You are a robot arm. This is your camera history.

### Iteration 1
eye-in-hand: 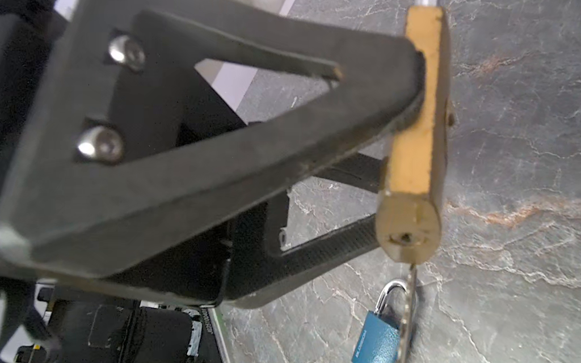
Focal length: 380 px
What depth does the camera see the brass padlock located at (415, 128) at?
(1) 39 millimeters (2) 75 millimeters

2

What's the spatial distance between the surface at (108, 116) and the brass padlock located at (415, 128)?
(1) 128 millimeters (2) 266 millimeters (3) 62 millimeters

3

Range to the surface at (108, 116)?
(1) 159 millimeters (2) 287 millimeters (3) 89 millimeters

3


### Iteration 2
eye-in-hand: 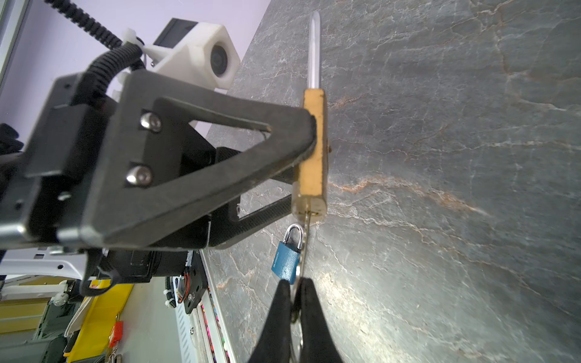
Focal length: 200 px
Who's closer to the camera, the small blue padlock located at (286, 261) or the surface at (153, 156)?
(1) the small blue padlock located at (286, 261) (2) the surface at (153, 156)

2

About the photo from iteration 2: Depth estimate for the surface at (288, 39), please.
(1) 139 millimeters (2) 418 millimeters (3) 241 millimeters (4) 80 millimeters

2


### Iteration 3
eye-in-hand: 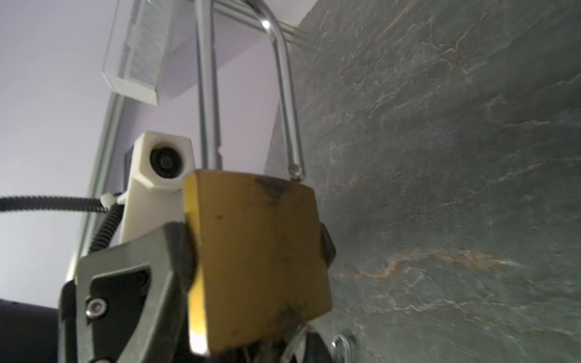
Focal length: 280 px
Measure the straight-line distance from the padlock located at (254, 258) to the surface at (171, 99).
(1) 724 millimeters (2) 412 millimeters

1

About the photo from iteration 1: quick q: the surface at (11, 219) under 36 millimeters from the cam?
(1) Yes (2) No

2

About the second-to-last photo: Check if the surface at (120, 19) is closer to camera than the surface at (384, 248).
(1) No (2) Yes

1

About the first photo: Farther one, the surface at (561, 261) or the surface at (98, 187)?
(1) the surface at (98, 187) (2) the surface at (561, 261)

2

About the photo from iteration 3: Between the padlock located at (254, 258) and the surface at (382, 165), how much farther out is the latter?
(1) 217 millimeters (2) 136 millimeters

1

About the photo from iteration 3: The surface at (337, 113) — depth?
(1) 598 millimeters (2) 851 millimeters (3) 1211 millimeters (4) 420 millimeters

4

